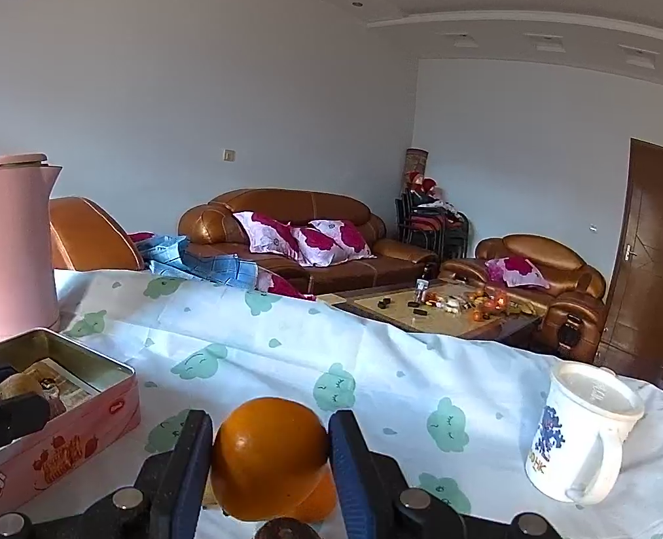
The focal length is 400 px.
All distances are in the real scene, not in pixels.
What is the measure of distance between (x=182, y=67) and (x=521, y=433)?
9.701 ft

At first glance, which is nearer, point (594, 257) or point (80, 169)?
point (80, 169)

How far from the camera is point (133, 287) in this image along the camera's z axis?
0.481 metres

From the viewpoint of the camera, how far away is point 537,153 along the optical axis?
3.727 metres

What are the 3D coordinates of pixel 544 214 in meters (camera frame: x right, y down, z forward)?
(2.207, -0.613, 3.718)

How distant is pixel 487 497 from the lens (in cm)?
26.7

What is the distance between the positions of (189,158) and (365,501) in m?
2.951

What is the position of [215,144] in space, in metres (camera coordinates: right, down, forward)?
(-0.838, -0.960, 2.841)

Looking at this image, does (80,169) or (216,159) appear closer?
(80,169)

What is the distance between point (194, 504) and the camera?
0.080m

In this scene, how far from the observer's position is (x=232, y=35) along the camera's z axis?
2.712 metres

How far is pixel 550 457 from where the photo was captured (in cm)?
27.1

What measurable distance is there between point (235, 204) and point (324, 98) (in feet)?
4.924

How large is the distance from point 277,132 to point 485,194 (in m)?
2.316

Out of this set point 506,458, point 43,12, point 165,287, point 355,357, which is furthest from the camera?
point 43,12

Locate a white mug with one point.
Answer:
(580, 431)

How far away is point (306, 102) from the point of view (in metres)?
3.403

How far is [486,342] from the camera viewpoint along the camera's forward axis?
0.436 m
